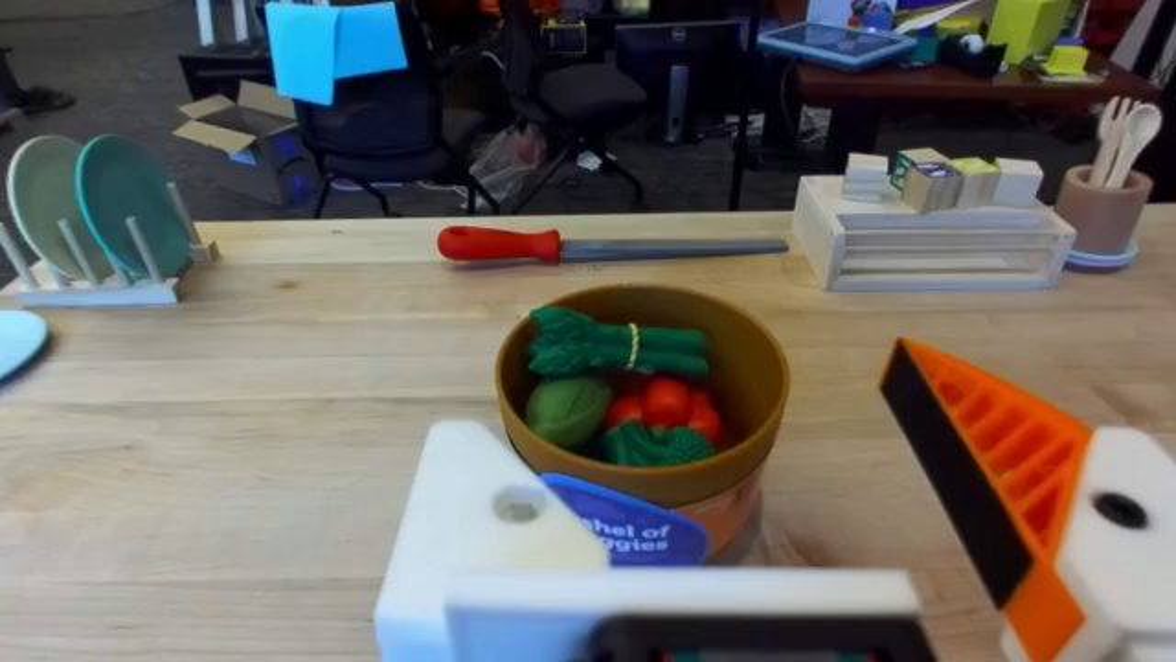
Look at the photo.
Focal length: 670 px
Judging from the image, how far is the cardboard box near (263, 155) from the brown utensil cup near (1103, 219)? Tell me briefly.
Looks like 112.6 in.
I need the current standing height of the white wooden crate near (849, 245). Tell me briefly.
It stands 2.1 in high.
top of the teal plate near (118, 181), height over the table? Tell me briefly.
Its top is 4.5 in up.
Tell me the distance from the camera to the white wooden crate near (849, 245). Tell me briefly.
21.3 in from the camera.
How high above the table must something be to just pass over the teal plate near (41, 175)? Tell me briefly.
It reaches 4.7 in.
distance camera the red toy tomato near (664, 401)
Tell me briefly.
Somewhere near 13.3 in.
